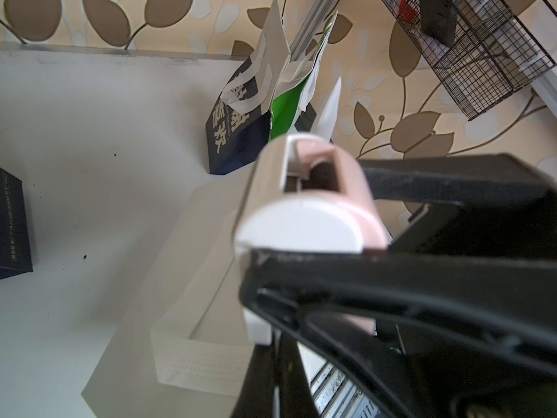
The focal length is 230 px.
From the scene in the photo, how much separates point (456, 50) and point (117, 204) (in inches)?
27.23

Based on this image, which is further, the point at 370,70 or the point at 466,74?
the point at 370,70

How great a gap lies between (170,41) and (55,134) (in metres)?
0.326

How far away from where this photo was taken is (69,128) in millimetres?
370

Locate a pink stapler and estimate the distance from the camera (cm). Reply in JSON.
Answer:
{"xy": [304, 217], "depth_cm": 5.4}

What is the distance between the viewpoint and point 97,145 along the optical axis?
38.2 centimetres

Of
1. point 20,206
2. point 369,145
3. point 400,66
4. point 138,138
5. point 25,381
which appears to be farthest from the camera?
point 369,145

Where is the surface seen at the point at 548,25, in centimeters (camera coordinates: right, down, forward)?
(48.9, -31.0, 42.5)

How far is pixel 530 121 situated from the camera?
1.590 ft

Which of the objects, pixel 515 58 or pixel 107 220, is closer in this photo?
pixel 107 220

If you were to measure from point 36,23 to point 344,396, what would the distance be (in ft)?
2.655

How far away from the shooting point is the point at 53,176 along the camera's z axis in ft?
1.099

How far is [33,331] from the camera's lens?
270mm

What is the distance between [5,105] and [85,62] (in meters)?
0.147

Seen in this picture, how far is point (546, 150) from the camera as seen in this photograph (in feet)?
1.578

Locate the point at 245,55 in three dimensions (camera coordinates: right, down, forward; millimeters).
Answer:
(-98, -429, 694)

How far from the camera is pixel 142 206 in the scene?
381 mm

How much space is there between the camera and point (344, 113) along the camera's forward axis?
761 millimetres
